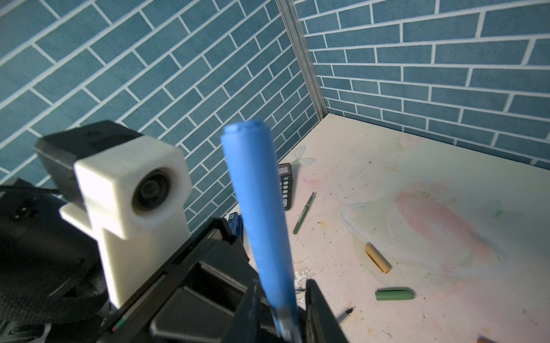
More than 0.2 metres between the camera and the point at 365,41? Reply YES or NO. YES
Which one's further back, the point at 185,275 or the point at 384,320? the point at 384,320
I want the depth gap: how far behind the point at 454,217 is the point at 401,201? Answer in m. 0.061 metres
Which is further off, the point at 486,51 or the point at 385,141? the point at 385,141
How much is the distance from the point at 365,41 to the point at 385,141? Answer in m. 0.244 metres
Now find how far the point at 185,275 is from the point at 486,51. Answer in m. 0.505 metres
